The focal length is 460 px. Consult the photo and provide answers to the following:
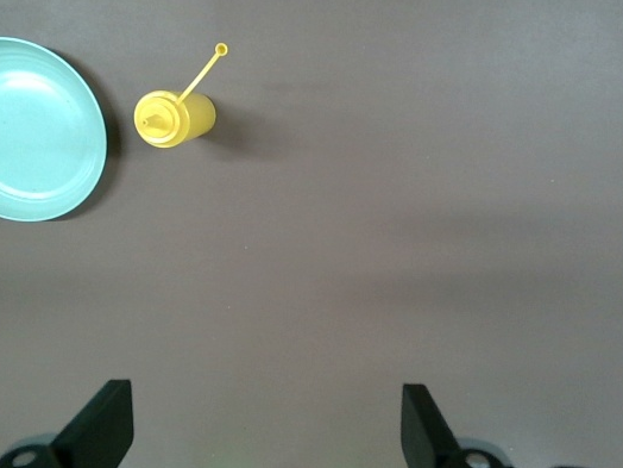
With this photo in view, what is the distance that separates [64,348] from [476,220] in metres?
0.553

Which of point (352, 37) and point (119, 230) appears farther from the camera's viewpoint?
point (119, 230)

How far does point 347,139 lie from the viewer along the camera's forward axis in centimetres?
53.5

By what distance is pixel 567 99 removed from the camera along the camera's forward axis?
1.748 feet

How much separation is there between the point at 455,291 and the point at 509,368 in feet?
0.465

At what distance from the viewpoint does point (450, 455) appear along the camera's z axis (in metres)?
0.113

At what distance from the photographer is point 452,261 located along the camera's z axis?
58.3cm

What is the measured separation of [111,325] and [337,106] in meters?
0.397

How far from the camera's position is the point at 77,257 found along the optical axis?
0.563 metres

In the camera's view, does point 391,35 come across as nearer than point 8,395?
Yes

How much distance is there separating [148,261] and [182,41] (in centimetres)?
26.3

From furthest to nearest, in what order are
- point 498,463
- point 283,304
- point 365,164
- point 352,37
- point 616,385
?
point 616,385, point 283,304, point 365,164, point 352,37, point 498,463

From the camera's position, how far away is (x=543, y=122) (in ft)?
1.768

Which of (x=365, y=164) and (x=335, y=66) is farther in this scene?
(x=365, y=164)

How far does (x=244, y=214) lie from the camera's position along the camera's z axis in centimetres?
55.6

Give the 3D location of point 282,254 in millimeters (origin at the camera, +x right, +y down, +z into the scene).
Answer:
(-36, 25, 572)

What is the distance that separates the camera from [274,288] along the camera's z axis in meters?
0.584

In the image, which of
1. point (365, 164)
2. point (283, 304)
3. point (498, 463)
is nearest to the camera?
point (498, 463)

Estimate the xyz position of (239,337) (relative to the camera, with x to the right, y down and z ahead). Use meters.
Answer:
(-0.094, 0.135, 0.601)

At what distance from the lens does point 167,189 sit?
0.543 metres

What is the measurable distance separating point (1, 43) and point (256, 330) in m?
0.434

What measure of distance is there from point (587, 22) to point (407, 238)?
1.028ft

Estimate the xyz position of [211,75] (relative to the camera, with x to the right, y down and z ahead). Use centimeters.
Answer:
(-11.3, -17.7, 50.9)
